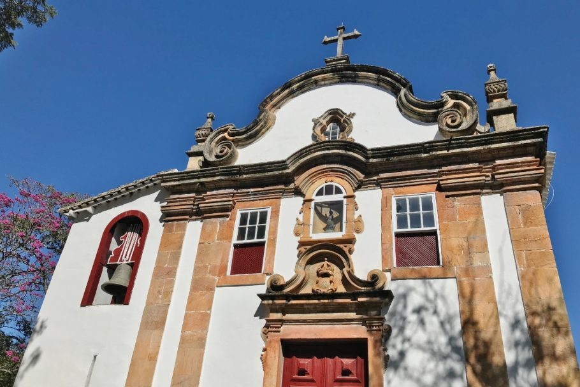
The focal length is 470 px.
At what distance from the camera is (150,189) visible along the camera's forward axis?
1120 centimetres

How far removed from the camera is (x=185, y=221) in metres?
10.3

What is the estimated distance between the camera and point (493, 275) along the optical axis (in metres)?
7.72

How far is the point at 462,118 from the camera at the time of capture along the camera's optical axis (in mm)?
9555

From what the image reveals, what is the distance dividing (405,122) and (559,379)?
18.4ft

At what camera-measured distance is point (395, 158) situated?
30.5 ft

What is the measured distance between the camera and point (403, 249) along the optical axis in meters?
8.52

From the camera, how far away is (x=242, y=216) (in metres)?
10.0

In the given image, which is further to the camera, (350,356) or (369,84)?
(369,84)

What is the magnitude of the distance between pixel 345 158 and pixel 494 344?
442 centimetres

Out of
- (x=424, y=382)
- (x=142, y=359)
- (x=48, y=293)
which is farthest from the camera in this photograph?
(x=48, y=293)

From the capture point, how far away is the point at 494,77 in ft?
32.2

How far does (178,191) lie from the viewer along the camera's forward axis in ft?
35.3

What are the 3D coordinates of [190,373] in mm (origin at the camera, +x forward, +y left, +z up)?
(8391, 1760, -3198)

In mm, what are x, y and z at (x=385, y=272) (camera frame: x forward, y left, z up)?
(8289, -1683, -1381)

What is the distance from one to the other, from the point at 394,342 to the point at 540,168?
13.0 feet

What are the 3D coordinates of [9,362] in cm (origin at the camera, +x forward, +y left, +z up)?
(1454, 862, -521)

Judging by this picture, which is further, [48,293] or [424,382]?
[48,293]

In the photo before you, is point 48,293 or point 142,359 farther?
point 48,293

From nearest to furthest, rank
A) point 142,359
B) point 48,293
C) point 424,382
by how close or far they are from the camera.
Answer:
point 424,382, point 142,359, point 48,293

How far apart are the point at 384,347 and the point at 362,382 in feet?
2.19

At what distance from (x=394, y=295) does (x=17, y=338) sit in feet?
52.8

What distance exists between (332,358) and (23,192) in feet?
51.9
